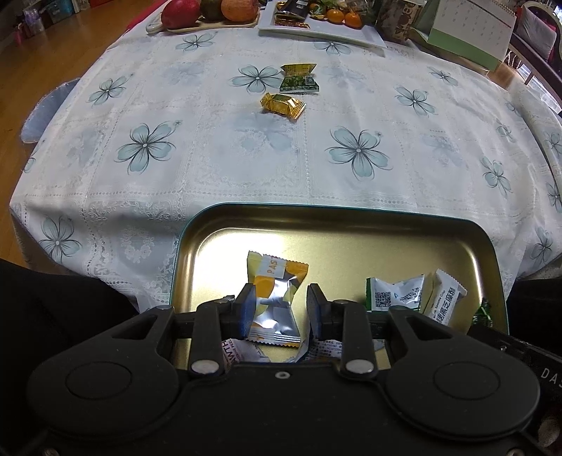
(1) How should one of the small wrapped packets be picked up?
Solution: Grip it gently by its sides so the wrapper doesn't tear and whatever is inside isn't crushed.
(2) What's the range from the camera to pixel 95,130 (inches)?
Solution: 10.8
(3) Give me the depth of pixel 234,178. Use inches.
Solution: 10.2
(4) Please tell me the depth of the gold tray at 351,224 as seen from the camera. Use inches.
Solution: 9.2
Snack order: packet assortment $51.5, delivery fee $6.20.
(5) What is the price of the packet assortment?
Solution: $51.5
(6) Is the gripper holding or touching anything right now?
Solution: It doesn't appear to be holding anything.
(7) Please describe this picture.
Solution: A black two-fingered gripper is over a gold-coloured tray with small wrapped packets, on a table with a white flowered cloth that also has two more packets and some fruit at the far end.
